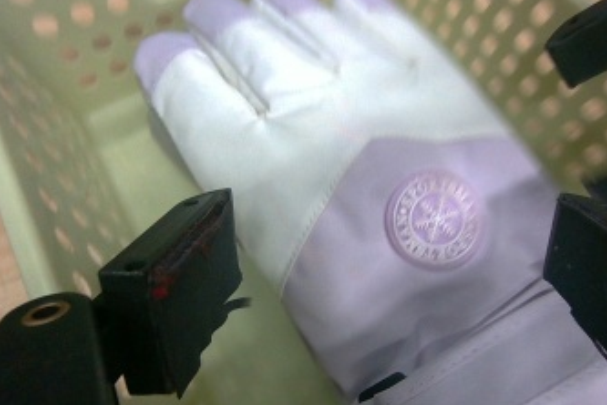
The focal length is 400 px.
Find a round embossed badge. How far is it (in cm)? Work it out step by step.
Location: (434, 221)
Endpoints: (433, 172), (433, 267)
Apparent span = 267 − 172 = 95 px
Real span ≈ 2.7 cm
Depth = focal length × real span ÷ apparent span = 400 × 2.7 ÷ 95 = 11.4 cm
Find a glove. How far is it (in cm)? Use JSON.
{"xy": [370, 181], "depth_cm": 10.8}
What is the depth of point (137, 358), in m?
0.062
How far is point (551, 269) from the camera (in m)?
0.089
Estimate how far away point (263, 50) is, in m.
0.137
